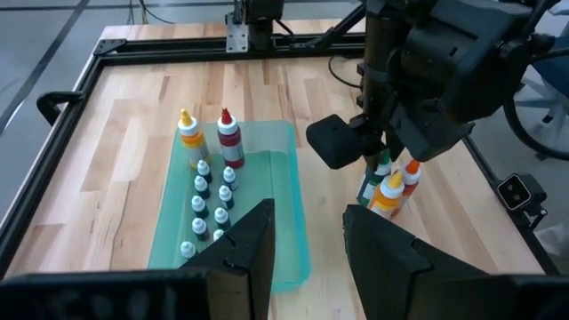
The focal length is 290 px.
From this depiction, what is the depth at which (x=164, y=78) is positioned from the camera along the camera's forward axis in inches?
24.77

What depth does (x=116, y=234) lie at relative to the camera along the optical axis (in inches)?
16.29

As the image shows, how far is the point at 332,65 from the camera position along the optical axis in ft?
2.20

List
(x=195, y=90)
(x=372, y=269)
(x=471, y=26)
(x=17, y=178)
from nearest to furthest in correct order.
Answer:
(x=372, y=269) < (x=471, y=26) < (x=195, y=90) < (x=17, y=178)

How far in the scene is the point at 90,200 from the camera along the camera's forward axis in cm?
44.5

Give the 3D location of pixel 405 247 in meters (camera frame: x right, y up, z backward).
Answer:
(0.029, -0.020, -0.069)

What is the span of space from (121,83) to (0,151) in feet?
5.09

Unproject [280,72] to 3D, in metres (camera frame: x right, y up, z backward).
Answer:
(-0.015, 0.205, -0.653)

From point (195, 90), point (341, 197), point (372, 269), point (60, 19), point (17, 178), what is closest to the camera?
point (372, 269)

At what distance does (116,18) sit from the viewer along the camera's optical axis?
97.51 inches

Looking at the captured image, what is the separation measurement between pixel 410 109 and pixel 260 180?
0.27 meters

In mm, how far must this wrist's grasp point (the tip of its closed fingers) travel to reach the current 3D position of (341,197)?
361

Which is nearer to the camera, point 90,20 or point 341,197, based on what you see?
point 341,197

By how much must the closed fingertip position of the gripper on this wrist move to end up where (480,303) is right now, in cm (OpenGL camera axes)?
(1.9, -0.2, 6.7)

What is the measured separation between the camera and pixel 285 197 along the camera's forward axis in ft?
1.50

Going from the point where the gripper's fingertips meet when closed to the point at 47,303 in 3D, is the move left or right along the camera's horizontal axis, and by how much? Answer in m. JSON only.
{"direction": "left", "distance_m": 0.040}

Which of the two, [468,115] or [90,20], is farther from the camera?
[90,20]

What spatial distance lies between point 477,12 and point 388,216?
282 millimetres

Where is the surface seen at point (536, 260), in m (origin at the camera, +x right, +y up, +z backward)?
(0.352, -0.139, -0.402)

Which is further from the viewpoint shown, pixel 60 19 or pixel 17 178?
pixel 60 19

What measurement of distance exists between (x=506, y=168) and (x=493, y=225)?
145.8cm

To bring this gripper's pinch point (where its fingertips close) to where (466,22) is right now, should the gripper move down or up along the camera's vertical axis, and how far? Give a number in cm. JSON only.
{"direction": "up", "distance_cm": 11.0}

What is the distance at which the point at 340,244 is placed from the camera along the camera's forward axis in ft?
1.36

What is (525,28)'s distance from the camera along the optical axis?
17.9 centimetres

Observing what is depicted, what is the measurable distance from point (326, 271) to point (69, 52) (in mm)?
2632

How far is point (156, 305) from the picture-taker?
36 millimetres

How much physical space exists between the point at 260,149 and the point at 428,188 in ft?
0.96
